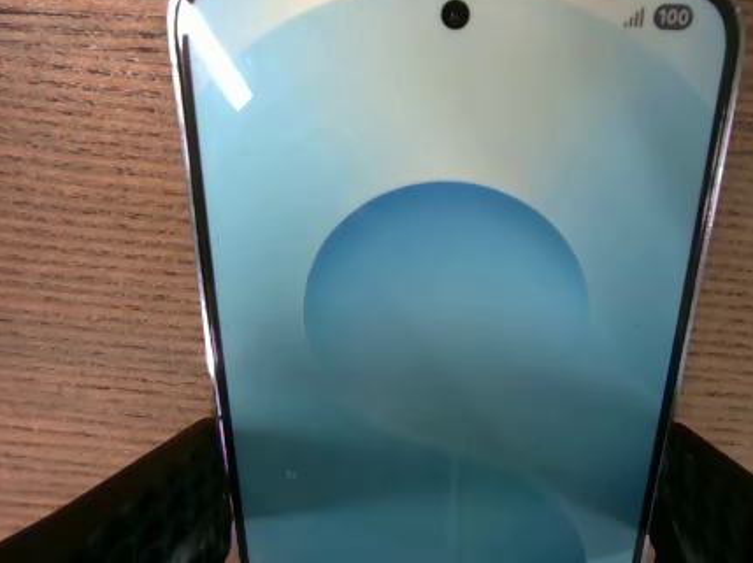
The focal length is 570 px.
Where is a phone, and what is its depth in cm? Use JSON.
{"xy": [457, 121], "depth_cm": 7.4}
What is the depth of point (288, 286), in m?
0.081
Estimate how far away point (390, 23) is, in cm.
7.0
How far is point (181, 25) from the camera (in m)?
0.070
